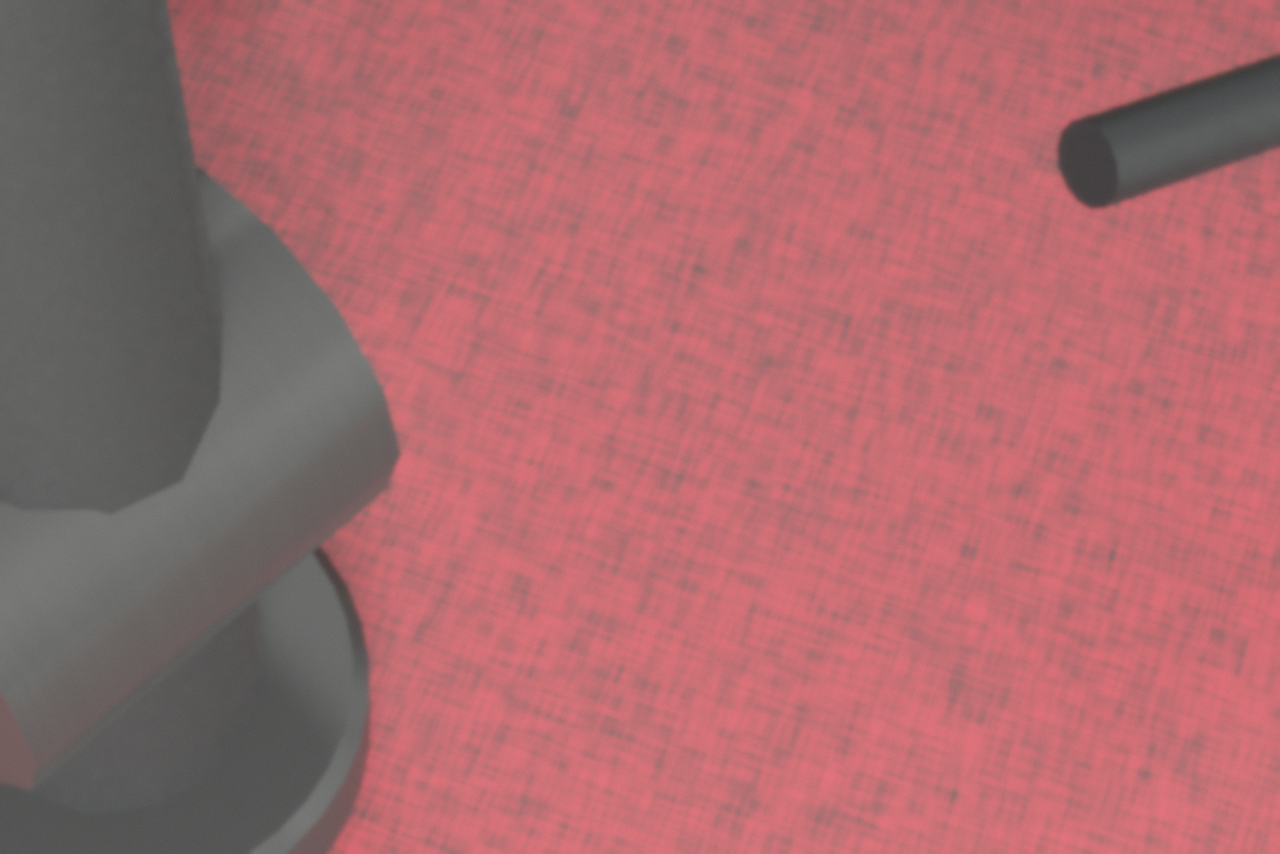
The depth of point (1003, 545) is 79.0 cm.
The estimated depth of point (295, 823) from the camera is 69.8 cm.
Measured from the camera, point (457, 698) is 75.5 cm away.
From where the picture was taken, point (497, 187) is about 83.8 cm away.
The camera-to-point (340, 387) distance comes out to 60.9 cm.
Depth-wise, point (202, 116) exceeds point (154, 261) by 30.7 cm.
